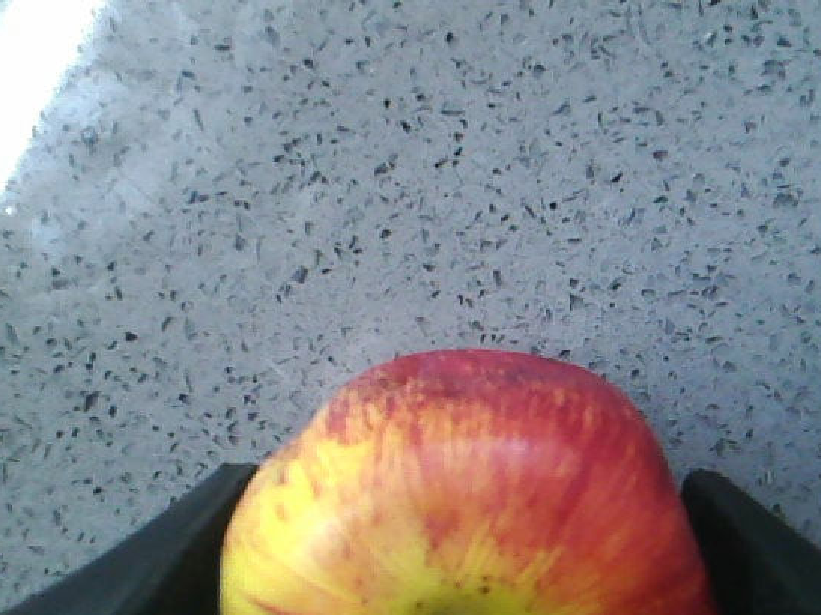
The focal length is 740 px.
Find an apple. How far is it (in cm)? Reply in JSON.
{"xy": [468, 548], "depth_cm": 8.6}
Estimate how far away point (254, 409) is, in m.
0.147
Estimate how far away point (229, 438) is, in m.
0.147
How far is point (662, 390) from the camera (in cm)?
15.5
